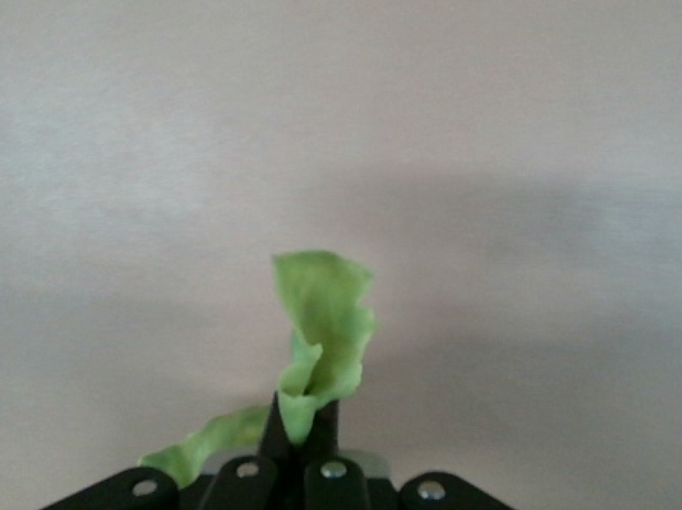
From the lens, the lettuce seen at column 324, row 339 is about 14.4 cm away.
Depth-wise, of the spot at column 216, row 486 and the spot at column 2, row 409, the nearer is the spot at column 216, row 486.
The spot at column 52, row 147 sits 25.2 cm from the camera.
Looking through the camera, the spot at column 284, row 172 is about 25.4 cm away.
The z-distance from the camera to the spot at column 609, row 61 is 24.9 cm.
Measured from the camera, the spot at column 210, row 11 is 24.5 cm away.
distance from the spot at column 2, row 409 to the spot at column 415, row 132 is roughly 22.0 cm
